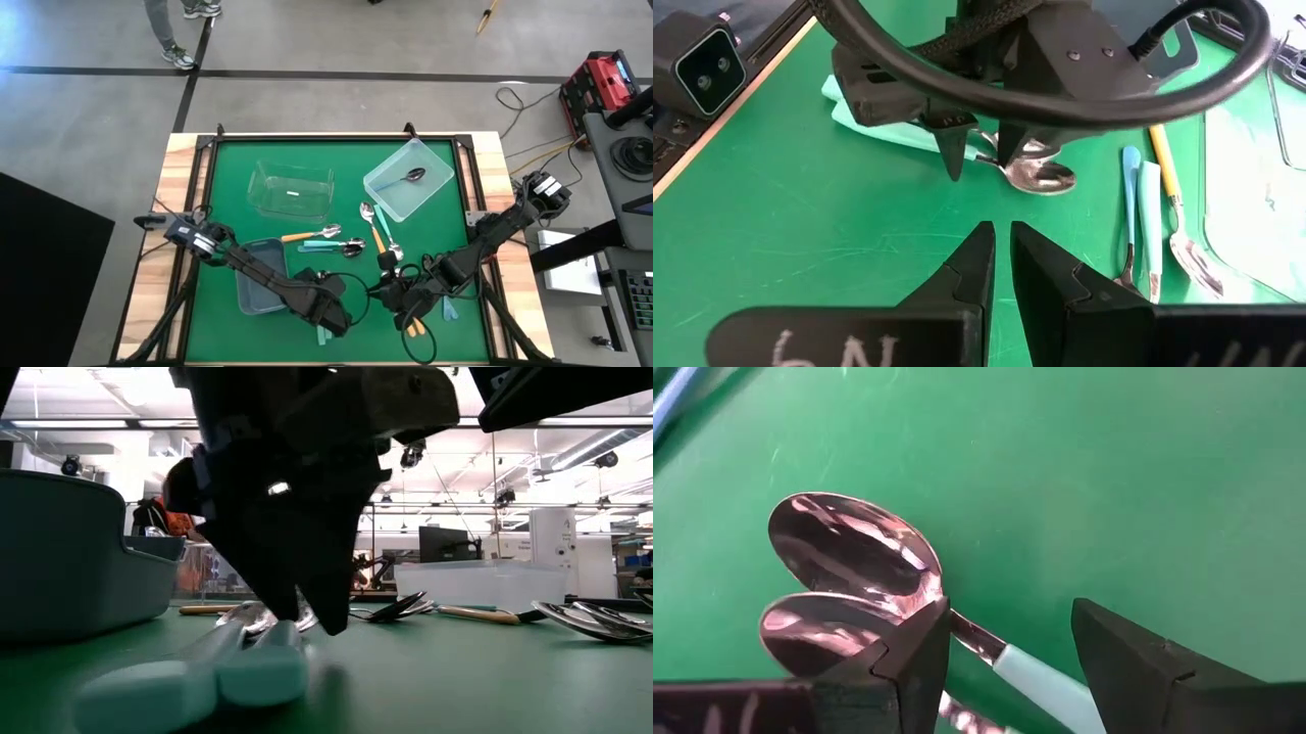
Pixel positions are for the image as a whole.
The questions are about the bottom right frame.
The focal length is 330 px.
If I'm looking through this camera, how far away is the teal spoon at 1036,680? Estimated at 11.1 cm.
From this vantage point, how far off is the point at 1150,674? 6.5 cm, roughly.
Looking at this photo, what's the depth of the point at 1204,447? That's 11.7 cm.
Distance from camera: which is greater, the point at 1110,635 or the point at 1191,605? The point at 1191,605 is deeper.
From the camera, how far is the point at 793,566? Maybe 11.3 cm.
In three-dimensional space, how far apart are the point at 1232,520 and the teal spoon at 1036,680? That's roughly 9.0 cm.
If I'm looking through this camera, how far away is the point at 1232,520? Roughly 11.6 cm.
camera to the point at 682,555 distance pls It's about 12.0 cm away.
